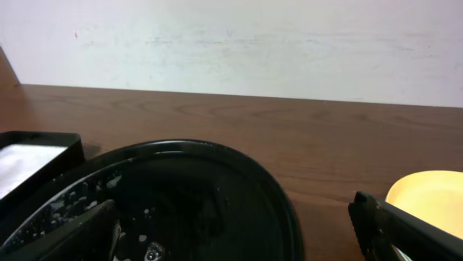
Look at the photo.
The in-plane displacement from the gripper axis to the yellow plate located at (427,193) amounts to 24 cm right and 11 cm down.
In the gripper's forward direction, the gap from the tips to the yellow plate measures 15 cm.
